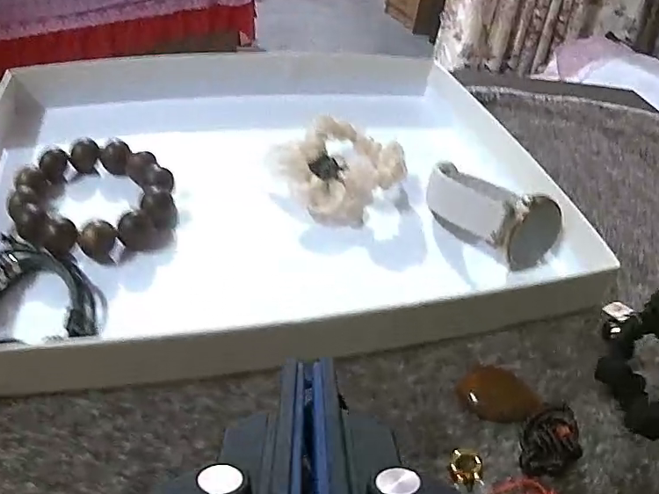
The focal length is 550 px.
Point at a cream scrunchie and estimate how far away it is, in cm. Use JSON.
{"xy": [338, 199], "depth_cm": 29.5}
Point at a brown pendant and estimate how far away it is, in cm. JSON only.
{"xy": [494, 394], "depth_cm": 21.9}
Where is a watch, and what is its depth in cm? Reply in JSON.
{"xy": [514, 223], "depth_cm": 27.0}
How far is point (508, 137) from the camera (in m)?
0.340
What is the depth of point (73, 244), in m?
0.246
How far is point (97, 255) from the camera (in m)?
0.247
